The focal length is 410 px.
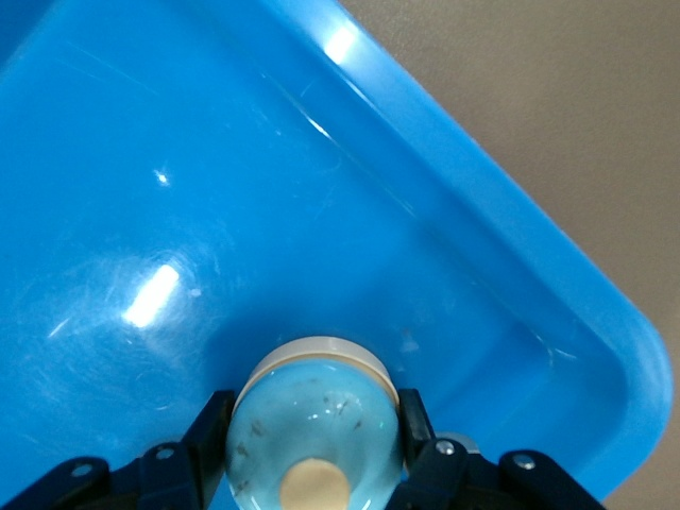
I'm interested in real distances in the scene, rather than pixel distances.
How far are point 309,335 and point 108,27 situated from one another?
12.3cm

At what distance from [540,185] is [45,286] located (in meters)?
0.181

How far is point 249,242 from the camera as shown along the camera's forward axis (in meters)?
0.144

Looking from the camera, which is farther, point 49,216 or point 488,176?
point 49,216

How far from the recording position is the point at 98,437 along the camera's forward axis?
6.07 inches

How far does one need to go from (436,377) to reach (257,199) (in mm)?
92

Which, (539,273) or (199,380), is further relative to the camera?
(199,380)

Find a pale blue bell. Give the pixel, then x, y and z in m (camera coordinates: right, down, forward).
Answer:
[315,421], at (-0.008, 0.049, 0.122)

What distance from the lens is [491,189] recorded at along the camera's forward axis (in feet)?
0.377

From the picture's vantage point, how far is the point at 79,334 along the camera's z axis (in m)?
0.148

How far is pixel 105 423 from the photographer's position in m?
0.153

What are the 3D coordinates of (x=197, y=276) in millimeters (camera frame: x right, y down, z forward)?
(-52, 7, 146)

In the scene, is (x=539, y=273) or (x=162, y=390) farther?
(x=162, y=390)

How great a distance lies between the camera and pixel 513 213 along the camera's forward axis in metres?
0.116

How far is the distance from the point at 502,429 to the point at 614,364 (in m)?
0.048

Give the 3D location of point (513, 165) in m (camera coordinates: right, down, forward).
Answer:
(0.061, -0.033, 0.147)

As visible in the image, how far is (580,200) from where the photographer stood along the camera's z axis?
0.150 metres

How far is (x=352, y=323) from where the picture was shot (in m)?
0.150
